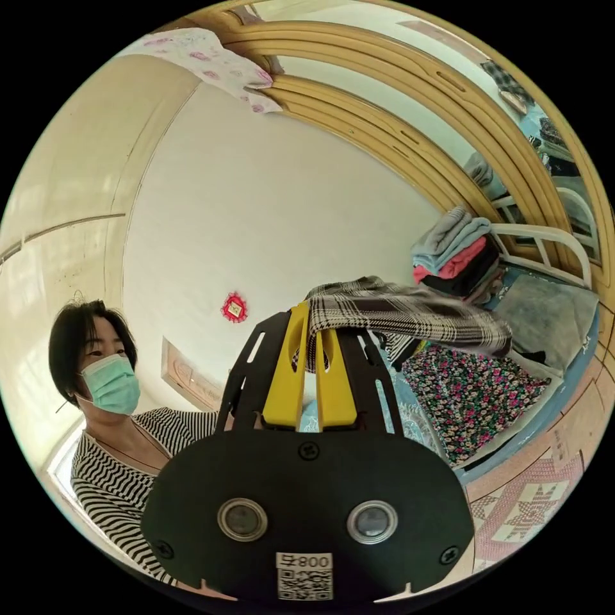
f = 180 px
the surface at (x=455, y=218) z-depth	436 mm
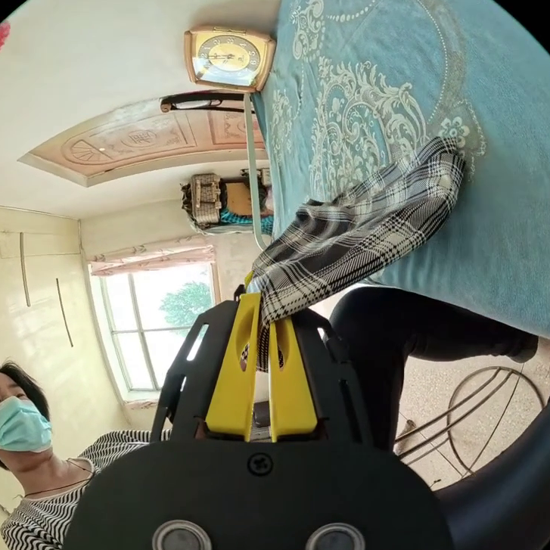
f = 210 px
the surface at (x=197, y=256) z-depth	2829 mm
